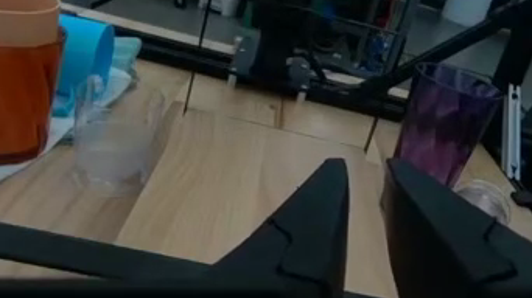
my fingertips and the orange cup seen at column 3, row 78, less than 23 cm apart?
nope

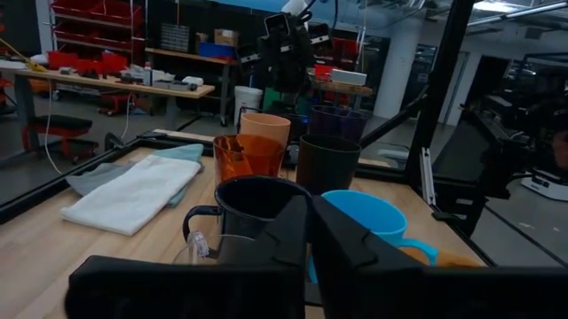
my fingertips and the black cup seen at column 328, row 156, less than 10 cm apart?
nope

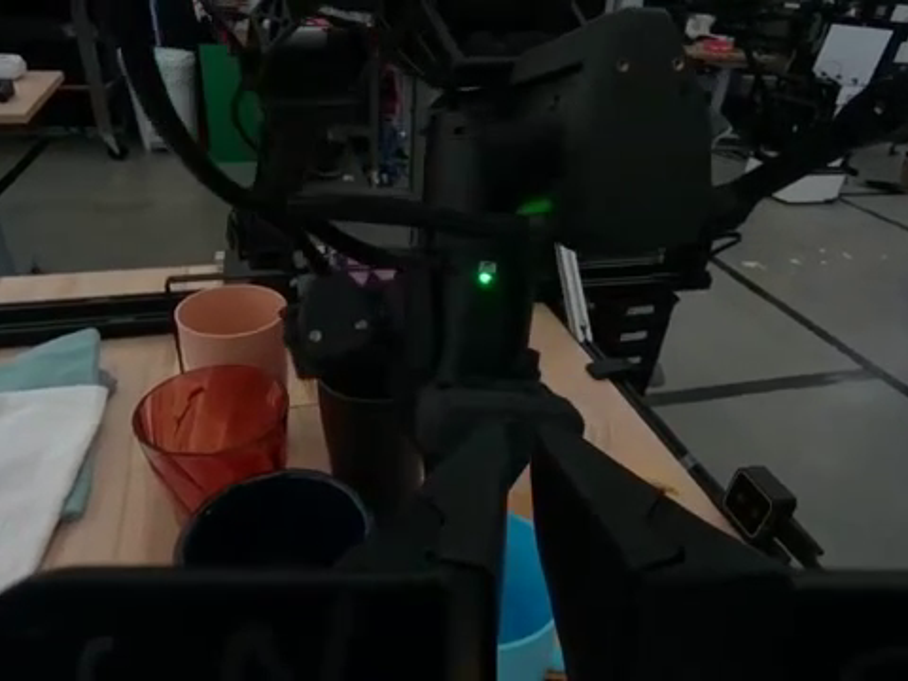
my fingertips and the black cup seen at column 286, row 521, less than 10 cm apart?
nope

